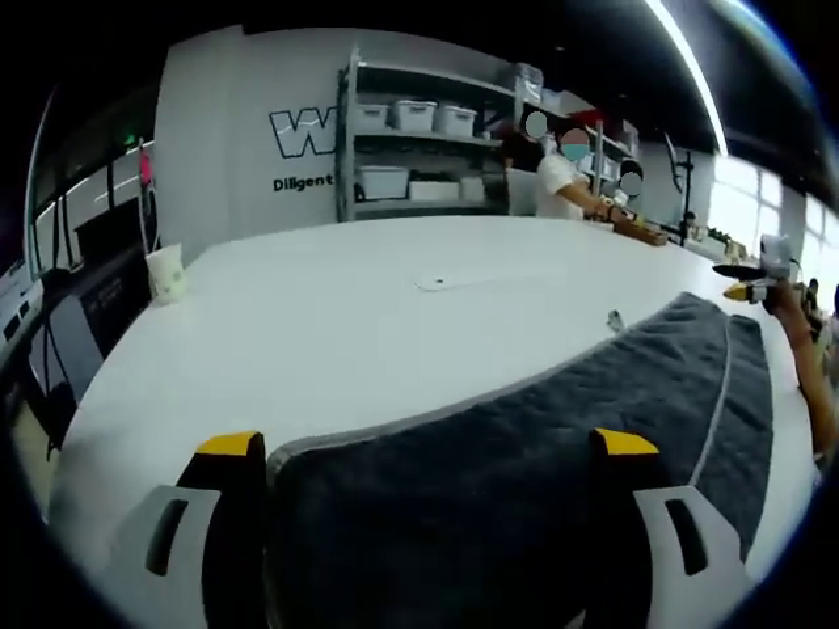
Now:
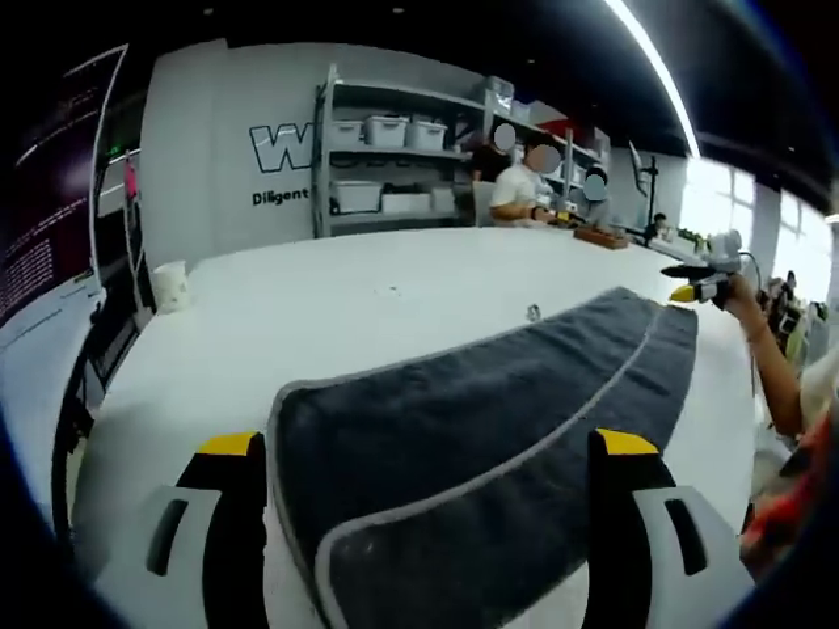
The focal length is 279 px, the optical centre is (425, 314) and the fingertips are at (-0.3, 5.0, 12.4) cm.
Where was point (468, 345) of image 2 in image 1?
[553, 370]
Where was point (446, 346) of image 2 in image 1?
[523, 370]
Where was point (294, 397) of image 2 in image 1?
[297, 465]
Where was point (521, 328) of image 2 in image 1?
[608, 342]
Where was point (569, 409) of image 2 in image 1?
[689, 461]
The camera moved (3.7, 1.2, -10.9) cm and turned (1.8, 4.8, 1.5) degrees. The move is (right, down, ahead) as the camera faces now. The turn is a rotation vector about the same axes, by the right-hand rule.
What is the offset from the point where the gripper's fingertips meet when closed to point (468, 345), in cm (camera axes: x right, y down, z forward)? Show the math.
Same point in image 1: (553, 370)
Lens distortion: too large to triangulate
Estimated depth ≈ 31.8 cm
Right of the camera = (x − centre x) × depth / focal length = (468 − 425) × 31.8 / 279 = 4.9 cm
Down from the camera = (y − centre y) × depth / focal length = (345 − 314) × 31.8 / 279 = 3.5 cm
Offset = (right, down, depth) − fingertips = (4.9, 3.5, 31.8) − (-0.3, 5.0, 12.4) = (5.2, -1.5, 19.4) cm
Between the fingers? no
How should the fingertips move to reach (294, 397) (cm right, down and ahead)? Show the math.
Same point in image 1: (297, 465)
Lens distortion: too large to triangulate
Estimated depth ≈ 21.3 cm
Right of the camera ≈ -11.2 cm
Down from the camera ≈ 7.1 cm
Offset = (right, down, depth) − fingertips = (-11.2, 7.1, 21.3) − (-0.3, 5.0, 12.4) = (-10.9, 2.1, 8.9) cm
Between the fingers? no
